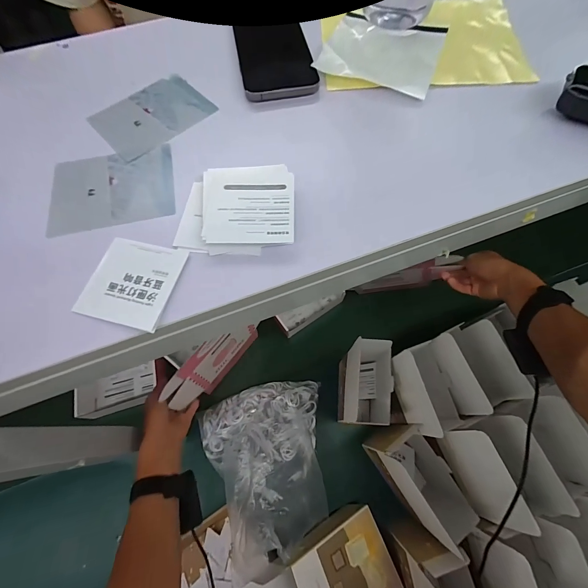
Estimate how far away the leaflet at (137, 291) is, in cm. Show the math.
Edge pixels: (72, 311), (188, 253)
Actual size ~ 10.0 cm
Size in the image = sqrt((188 - 72)**2 + (311 - 253)**2) = 130 px
Focal length ~ 300 px
Distance from the camera = focal length * actual size / size in the image = 300 * 10.0 / 130 = 23.1 cm
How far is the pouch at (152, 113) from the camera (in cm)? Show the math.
Edge pixels: (105, 141), (199, 92)
Actual size ~ 10.8 cm
Size in the image = sqrt((199 - 105)**2 + (141 - 92)**2) = 106 px
Distance from the camera = focal length * actual size / size in the image = 300 * 10.8 / 106 = 30.6 cm
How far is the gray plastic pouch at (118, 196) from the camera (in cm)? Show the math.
Edge pixels: (50, 202), (174, 180)
Actual size ~ 11.3 cm
Size in the image = sqrt((174 - 50)**2 + (202 - 180)**2) = 126 px
Distance from the camera = focal length * actual size / size in the image = 300 * 11.3 / 126 = 26.9 cm
